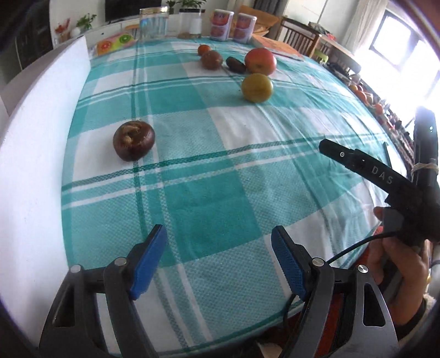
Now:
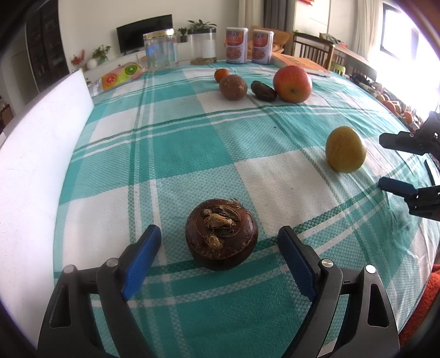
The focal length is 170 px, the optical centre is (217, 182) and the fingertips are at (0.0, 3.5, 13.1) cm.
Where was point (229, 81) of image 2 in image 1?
[209, 55]
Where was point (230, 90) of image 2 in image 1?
[208, 62]
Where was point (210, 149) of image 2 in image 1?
[190, 99]
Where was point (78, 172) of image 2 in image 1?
[85, 114]
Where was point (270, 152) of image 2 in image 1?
[232, 104]
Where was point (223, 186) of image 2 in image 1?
[198, 120]
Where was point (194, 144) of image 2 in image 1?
[179, 95]
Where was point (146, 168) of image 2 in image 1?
[144, 108]
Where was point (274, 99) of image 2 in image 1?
[244, 72]
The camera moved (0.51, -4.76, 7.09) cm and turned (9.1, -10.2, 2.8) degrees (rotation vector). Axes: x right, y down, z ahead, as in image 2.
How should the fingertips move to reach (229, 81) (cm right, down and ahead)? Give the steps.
Match in image 1: (209, 55)
Lens distortion: too large to triangulate
Depth ~ 21.7 cm
Right of the camera ~ 1.7 cm
Down from the camera ~ -14.7 cm
Offset = (right, down, depth) - fingertips = (1.7, -14.7, 21.7) - (0.0, 3.5, 13.1) = (1.7, -18.2, 8.6) cm
If I closed now, would that point be between the fingertips? no
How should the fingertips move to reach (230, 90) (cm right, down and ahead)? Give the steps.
Match in image 1: (208, 62)
Lens distortion: too large to triangulate
Depth ~ 22.1 cm
Right of the camera ~ 1.8 cm
Down from the camera ~ -13.3 cm
Offset = (right, down, depth) - fingertips = (1.8, -13.3, 22.1) - (0.0, 3.5, 13.1) = (1.8, -16.8, 9.0) cm
If I closed now, would that point be between the fingertips? no
